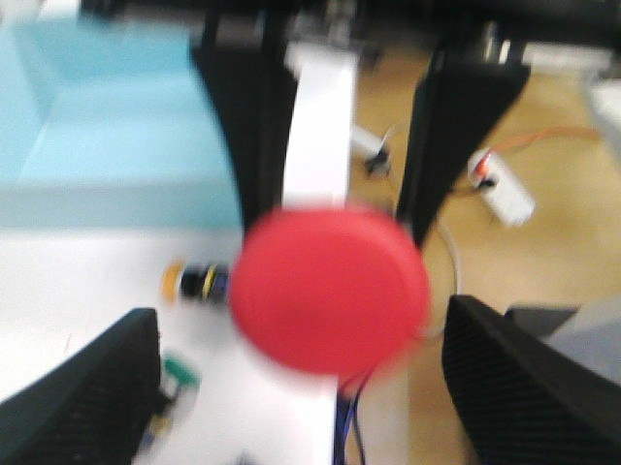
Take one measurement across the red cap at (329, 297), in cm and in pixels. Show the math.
Physical size: about 3.3 cm
Edge pixels: (298, 371), (368, 208)
Size in the image = sqrt((368 - 298)^2 + (371 - 208)^2) = 177 px
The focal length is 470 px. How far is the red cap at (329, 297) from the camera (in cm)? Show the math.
Distance = focal length * physical size / size in the image = 470 * 3.3 / 177 = 8.8 cm
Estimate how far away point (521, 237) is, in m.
1.20
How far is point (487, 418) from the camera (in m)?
0.09
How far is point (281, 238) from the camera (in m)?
0.08
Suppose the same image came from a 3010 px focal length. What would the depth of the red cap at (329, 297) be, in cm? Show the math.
Distance = focal length * physical size / size in the image = 3010 * 3.3 / 177 = 56.1 cm
